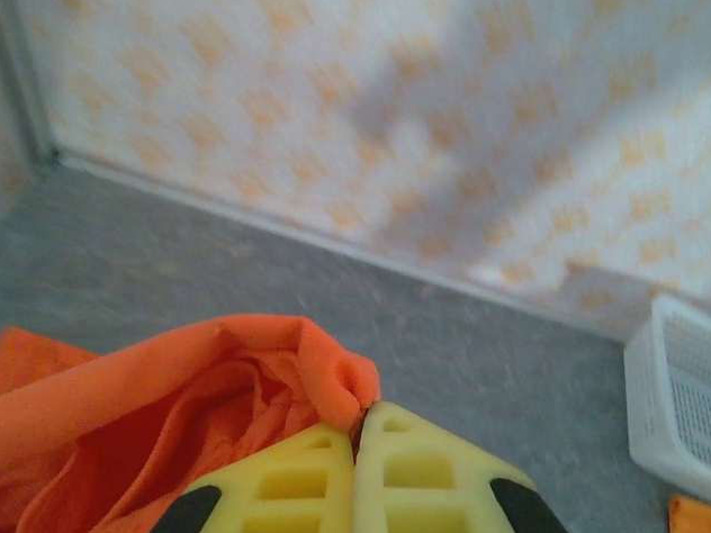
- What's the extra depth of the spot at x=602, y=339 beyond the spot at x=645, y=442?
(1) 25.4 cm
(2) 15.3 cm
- 2
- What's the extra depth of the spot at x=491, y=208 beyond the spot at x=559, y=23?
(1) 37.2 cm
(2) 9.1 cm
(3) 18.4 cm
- 3
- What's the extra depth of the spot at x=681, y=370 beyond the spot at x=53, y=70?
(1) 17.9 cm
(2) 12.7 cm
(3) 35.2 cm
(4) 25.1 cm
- 1
